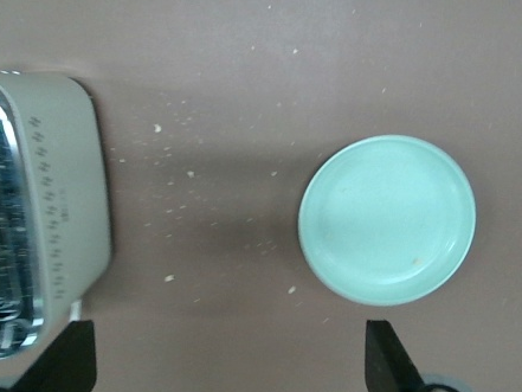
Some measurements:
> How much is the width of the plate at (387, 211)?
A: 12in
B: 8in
B
